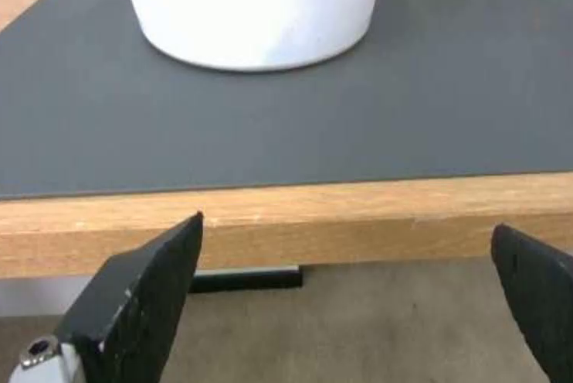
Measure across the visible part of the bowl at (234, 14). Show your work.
Real span: about 16.9 cm
Opposite edges: (136, 14), (371, 14)
Apparent span = 371 - 136 = 235 px
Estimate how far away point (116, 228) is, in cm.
16.4
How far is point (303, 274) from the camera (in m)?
1.155
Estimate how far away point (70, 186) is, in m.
0.176
